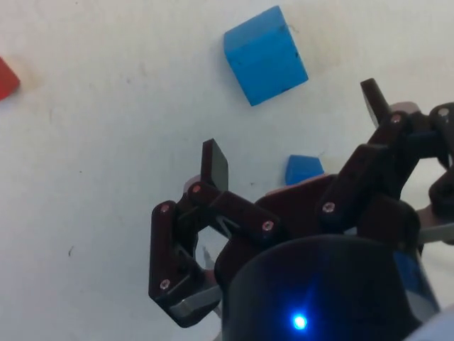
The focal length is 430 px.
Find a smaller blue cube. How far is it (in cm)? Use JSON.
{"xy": [304, 170], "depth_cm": 40.8}
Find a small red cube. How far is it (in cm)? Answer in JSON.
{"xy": [6, 77], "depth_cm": 36.1}
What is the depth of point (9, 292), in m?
0.537
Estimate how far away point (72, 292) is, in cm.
54.0
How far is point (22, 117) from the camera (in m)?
0.401
